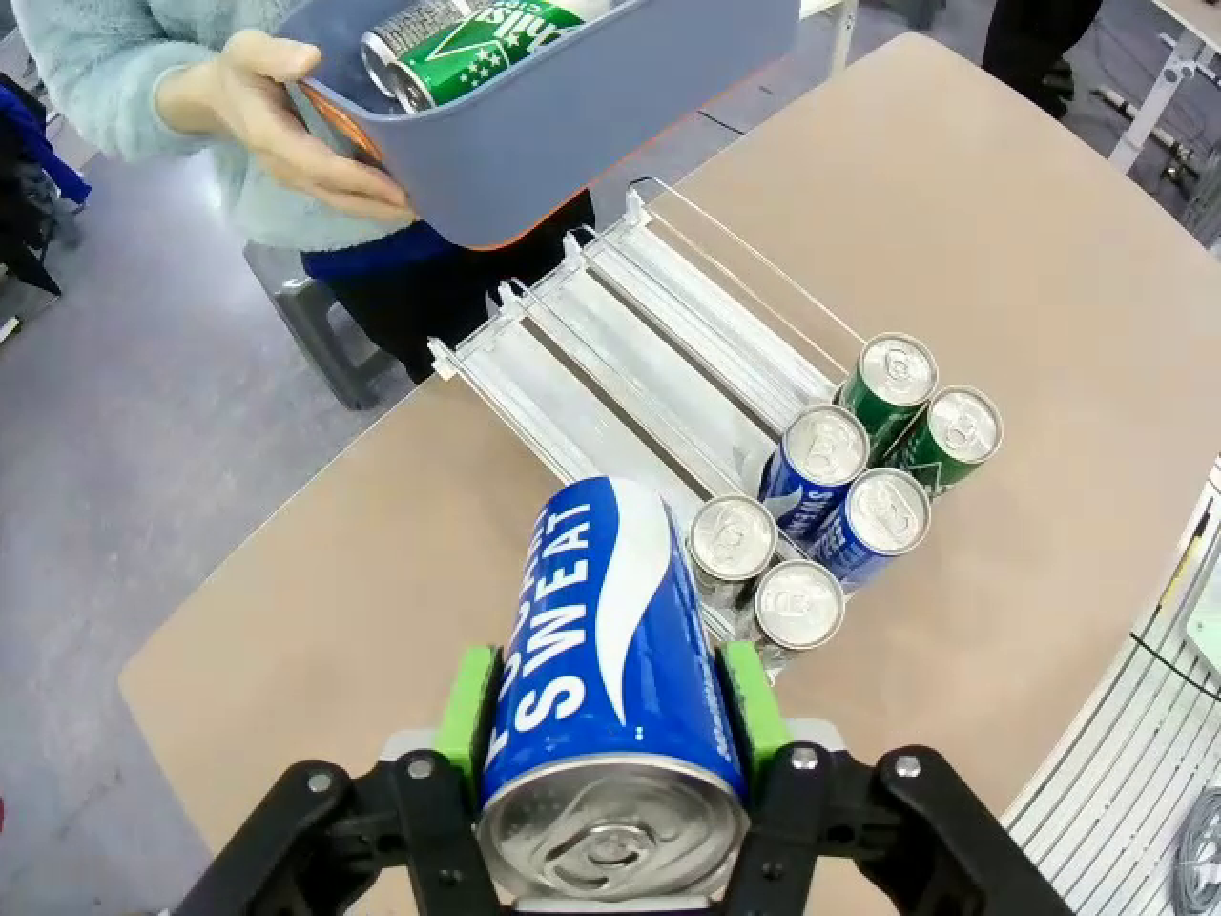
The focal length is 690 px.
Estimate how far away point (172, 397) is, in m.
1.648
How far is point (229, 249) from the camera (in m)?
1.825
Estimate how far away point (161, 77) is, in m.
0.329
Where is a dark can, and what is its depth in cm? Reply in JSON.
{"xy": [884, 520], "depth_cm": 37.0}
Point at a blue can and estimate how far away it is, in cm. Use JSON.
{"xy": [613, 773], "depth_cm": 9.8}
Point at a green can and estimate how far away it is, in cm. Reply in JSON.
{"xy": [951, 439], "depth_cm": 38.2}
